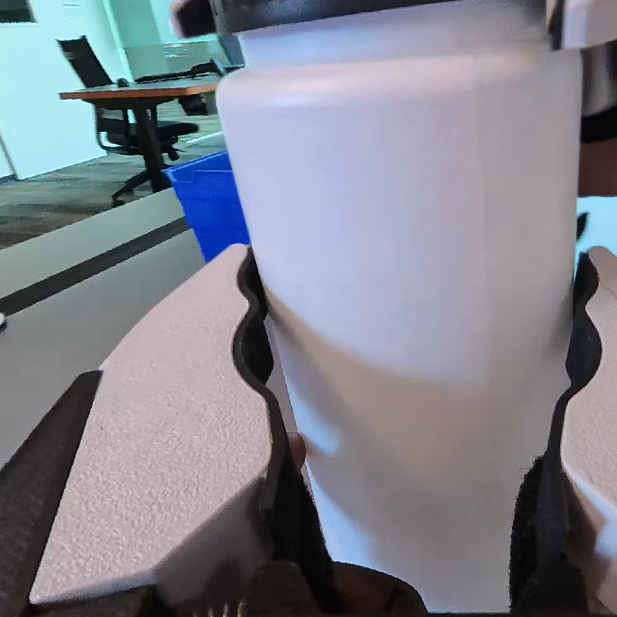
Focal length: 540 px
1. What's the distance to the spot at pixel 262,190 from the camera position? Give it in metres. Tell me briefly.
0.096 metres from the camera.
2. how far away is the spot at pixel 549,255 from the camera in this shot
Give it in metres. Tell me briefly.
About 0.092 metres from the camera.
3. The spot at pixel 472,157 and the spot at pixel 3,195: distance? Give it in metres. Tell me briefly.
They're about 5.150 metres apart.
